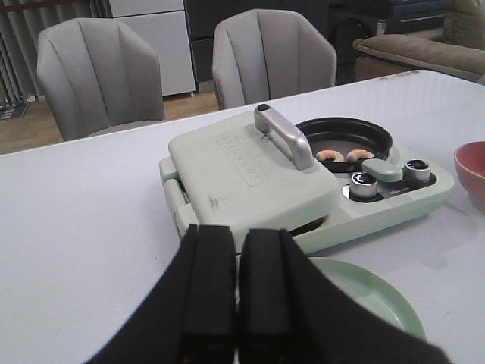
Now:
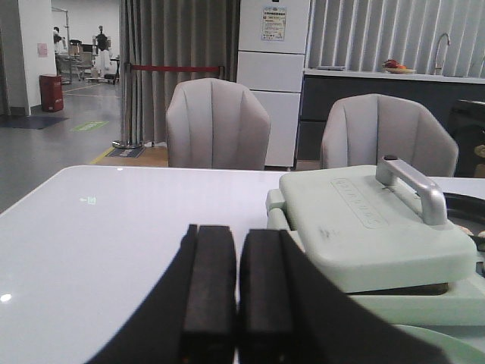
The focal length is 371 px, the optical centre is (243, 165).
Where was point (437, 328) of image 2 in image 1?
[321, 250]
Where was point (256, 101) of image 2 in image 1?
[136, 37]
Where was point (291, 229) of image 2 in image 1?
[186, 202]
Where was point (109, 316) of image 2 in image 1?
[27, 335]
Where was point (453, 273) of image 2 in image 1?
[323, 209]
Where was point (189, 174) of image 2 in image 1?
[79, 146]
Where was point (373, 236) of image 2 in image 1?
[255, 194]
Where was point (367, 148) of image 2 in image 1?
[256, 68]
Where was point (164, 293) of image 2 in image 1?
on the gripper
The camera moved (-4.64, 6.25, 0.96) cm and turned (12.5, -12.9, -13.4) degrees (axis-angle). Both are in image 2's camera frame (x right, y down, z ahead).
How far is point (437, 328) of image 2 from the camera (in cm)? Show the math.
Match in image 1: (321, 250)
Lens distortion: small
Corrected for the turn = (321, 250) rotated by (-12.5, 12.9, 13.4) degrees = (388, 381)
Disparity in y = 381 - 328 = 53 px
Pixels from centre = 381 - 165 = 216 px
Depth = (focal length · move down - pixels from centre · move ahead) / disparity = (371 · 6.25 - 216 · 0.96) / 53 = (2318.75 - 207.36) / 53 = 2111.39 / 53 = 39.8 cm
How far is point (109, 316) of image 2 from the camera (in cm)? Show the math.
Match in image 1: (27, 335)
Lens distortion: small
Corrected for the turn = (27, 335) rotated by (-12.5, 12.9, 13.4) degrees = (69, 369)
Disparity in y = 369 - 316 = 53 px
Pixels from centre = 369 - 165 = 204 px
Depth = (focal length · move down - pixels from centre · move ahead) / disparity = (371 · 6.25 - 204 · 0.96) / 53 = (2318.75 - 195.84) / 53 = 2122.91 / 53 = 40.1 cm
